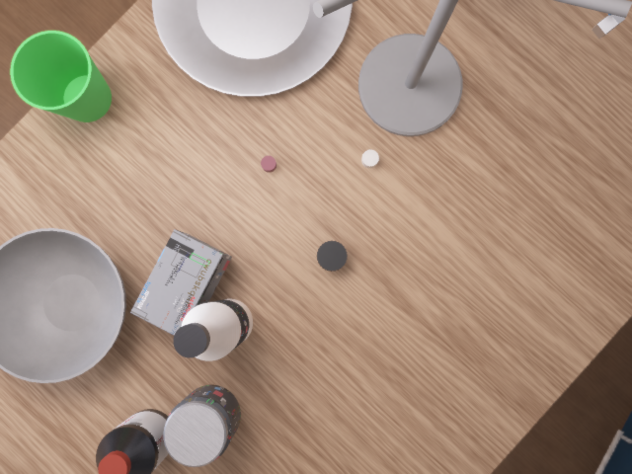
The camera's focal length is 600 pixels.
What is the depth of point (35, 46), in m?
0.696
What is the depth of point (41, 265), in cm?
75.6
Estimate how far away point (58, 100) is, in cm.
76.9
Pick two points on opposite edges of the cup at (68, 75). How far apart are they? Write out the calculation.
Real size ≈ 11.6 cm
Edge pixels: (13, 57), (110, 89)
Size in the image = √((110 − 13)² + (89 − 57)²) = 102 px
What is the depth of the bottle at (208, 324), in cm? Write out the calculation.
Real size ≈ 5.7 cm
Edge pixels: (195, 308), (229, 351)
Size in the image = √((229 − 195)² + (351 − 308)²) = 55 px
Distance from the camera = focal length × real size ÷ size in the image = 600 × 5.7 ÷ 55 = 62.2 cm
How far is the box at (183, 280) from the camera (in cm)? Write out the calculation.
Real size ≈ 11.0 cm
Edge pixels: (159, 327), (203, 242)
Size in the image = √((203 − 159)² + (327 − 242)²) = 96 px
Distance from the camera = focal length × real size ÷ size in the image = 600 × 11.0 ÷ 96 = 68.8 cm
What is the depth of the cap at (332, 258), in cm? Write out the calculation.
Real size ≈ 3.8 cm
Edge pixels: (332, 240), (332, 271)
Size in the image = 271 − 240 = 31 px
Distance from the camera = focal length × real size ÷ size in the image = 600 × 3.8 ÷ 31 = 73.5 cm
